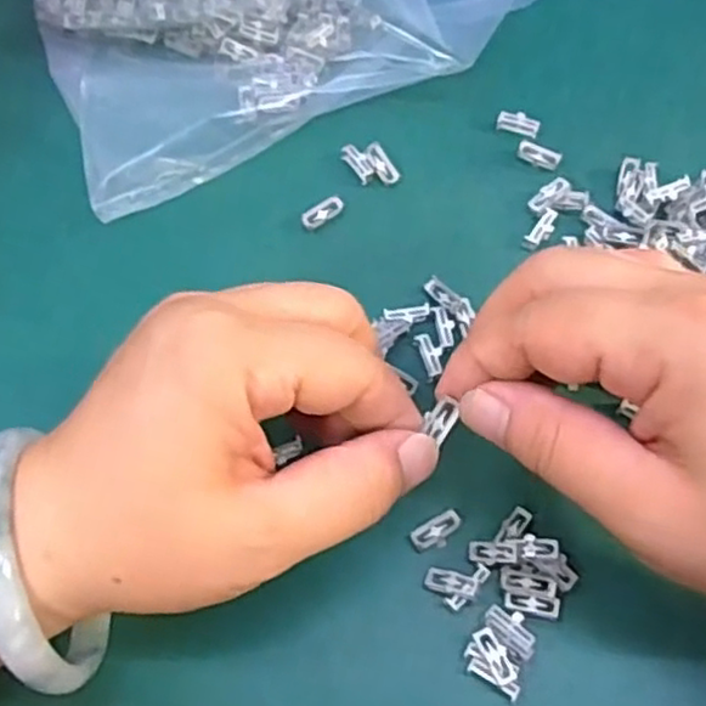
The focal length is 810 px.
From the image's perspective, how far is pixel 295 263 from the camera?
30.0cm

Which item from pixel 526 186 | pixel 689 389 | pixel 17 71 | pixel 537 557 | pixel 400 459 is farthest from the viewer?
pixel 17 71

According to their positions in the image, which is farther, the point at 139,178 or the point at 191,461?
the point at 139,178

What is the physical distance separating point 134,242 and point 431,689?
0.191 metres

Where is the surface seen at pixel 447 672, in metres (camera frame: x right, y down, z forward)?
(0.029, 0.096, 0.240)

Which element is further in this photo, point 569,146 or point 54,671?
point 569,146

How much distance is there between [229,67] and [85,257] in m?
0.101

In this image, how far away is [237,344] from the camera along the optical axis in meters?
0.186

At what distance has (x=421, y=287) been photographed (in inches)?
11.61

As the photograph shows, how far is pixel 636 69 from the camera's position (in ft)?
1.128

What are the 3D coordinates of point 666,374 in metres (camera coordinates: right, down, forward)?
(0.069, 0.005, 0.176)

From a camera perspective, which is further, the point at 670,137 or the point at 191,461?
the point at 670,137

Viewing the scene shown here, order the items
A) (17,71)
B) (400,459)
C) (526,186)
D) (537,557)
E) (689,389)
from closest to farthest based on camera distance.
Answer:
(689,389) → (400,459) → (537,557) → (526,186) → (17,71)

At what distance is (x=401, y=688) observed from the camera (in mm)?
240

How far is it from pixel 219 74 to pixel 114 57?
4.9 cm

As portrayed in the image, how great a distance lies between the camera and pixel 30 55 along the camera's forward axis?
350 millimetres

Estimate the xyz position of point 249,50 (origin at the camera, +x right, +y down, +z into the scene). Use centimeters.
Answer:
(-4.3, -12.6, 34.1)

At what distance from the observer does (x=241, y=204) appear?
31.3 cm

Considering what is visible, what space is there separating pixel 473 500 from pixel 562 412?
0.230 feet

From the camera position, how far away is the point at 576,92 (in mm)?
338

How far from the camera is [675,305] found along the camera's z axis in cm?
17.9

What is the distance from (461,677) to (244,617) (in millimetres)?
68

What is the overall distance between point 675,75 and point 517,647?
0.245 meters
